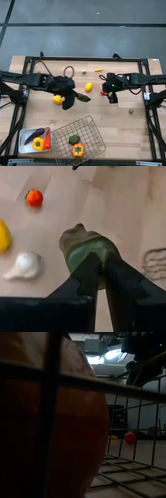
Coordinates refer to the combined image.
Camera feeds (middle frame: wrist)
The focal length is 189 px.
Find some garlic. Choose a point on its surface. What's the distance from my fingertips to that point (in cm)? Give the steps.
Where the fingertips would meet: pixel (97, 262), depth ≈ 11.0 cm
Garlic: pixel (25, 265), depth ≈ 29.1 cm
Ahead = object depth - fingertip depth = 29.1 - 11.0 = 18.1 cm
Right of the fingertips ≈ -9.4 cm
Down from the fingertips ≈ 3.7 cm
Total distance = sqrt(ahead^2 + right^2 + down^2) = sqrt(18.1^2 + (-9.4)^2 + 3.7^2) = 20.7 cm
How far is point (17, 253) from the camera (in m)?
0.340
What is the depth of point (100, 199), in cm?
43.8
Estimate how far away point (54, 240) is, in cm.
36.7
